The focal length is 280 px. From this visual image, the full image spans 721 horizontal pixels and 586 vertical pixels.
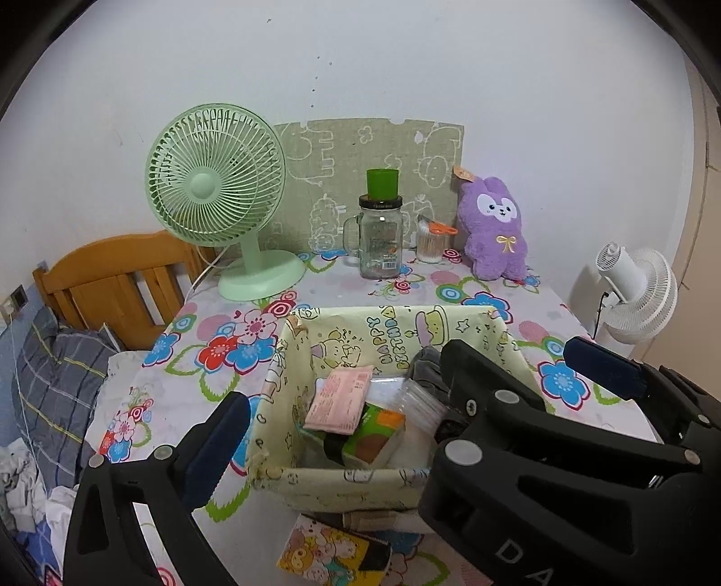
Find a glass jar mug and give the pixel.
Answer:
(381, 244)

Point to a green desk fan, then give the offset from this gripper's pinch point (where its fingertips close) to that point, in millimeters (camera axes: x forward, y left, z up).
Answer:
(216, 194), offset (170, 191, 192)

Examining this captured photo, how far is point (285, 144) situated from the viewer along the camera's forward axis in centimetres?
46.2

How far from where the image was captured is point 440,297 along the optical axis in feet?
1.45

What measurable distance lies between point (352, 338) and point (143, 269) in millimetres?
660

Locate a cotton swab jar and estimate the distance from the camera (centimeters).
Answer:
(431, 241), 51.5 centimeters

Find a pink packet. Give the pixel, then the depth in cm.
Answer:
(340,397), 22.1 cm

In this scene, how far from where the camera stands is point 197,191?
0.29 metres

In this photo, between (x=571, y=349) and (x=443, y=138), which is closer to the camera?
(x=571, y=349)

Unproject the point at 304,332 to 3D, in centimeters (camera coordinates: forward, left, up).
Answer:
(25.3, 5.5, -1.6)

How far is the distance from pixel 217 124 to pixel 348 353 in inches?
12.80

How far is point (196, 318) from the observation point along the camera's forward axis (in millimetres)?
407

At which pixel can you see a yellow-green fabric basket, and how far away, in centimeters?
(392,327), 25.5 centimeters

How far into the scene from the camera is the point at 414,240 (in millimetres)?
566

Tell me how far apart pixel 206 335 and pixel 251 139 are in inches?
11.33

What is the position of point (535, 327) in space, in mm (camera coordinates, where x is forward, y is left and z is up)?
(372, -267, -19)

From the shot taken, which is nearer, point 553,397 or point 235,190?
point 553,397

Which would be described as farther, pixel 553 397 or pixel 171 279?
pixel 171 279

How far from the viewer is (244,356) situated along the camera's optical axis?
33.9cm

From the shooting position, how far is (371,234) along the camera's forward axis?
0.44 meters

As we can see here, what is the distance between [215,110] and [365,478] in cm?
41.0

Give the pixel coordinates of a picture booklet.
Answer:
(334,557)

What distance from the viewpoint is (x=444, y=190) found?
534mm
